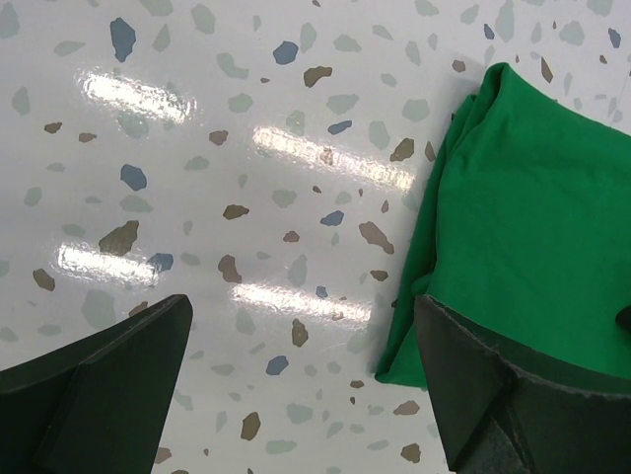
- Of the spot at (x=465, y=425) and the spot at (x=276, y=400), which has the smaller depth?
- The spot at (x=465, y=425).
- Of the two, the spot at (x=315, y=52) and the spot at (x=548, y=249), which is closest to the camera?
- The spot at (x=315, y=52).
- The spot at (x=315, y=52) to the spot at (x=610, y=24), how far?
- 226 millimeters.
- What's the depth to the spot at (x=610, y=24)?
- 280 millimeters.
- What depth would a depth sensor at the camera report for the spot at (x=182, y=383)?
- 241 millimeters.
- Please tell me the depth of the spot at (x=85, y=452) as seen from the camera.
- 81 millimeters.
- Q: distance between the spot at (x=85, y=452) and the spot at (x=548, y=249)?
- 292 millimeters.
